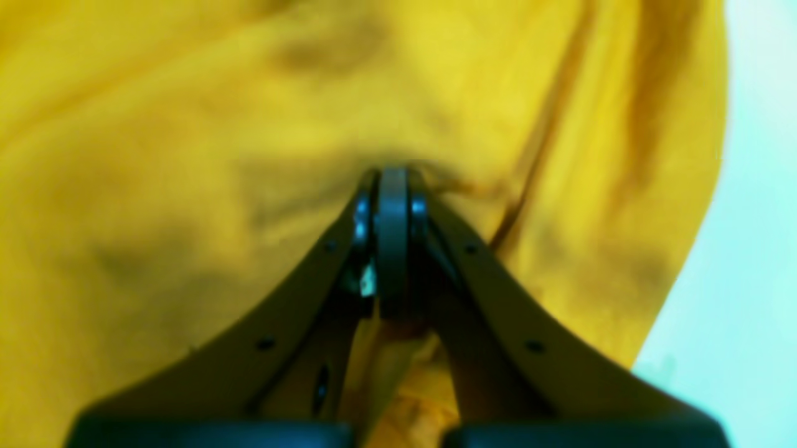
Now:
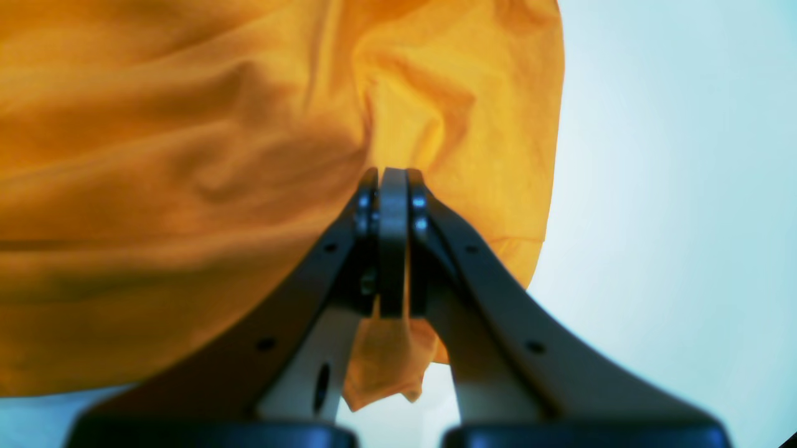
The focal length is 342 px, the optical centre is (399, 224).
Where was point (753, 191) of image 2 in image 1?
out of view
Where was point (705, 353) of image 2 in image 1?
out of view
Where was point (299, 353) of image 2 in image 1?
on the gripper
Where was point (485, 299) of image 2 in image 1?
on the gripper
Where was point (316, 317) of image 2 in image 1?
on the gripper
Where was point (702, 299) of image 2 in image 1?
out of view
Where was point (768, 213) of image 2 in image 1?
out of view
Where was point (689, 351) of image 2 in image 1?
out of view
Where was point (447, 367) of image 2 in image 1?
hidden
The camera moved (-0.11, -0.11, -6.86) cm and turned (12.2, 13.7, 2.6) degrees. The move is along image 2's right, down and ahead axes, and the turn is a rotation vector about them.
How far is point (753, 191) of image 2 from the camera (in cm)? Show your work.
Match in image 1: out of view, so can't triangulate
Estimated depth ≈ 22.6 cm
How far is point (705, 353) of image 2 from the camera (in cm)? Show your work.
Match in image 1: out of view, so can't triangulate
Estimated depth ≈ 22.3 cm
